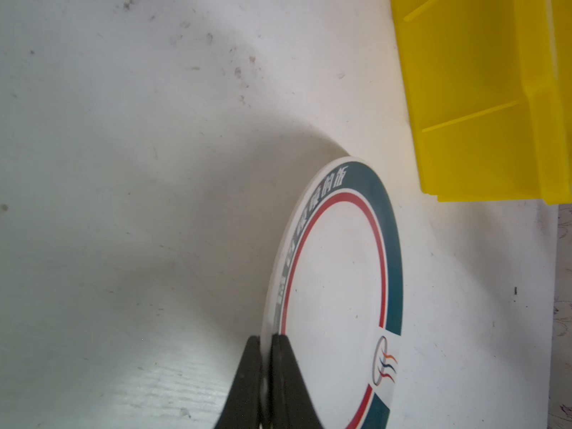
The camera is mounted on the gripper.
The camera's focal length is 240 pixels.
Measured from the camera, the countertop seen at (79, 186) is 0.093 m away.
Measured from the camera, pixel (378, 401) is 0.199 m away.
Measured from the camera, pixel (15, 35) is 0.082 m away.
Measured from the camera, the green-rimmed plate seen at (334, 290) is 0.175 m away.
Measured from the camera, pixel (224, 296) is 0.130 m away.
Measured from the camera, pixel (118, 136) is 0.102 m away.
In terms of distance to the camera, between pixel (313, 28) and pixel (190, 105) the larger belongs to pixel (313, 28).
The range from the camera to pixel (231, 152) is 0.135 m.
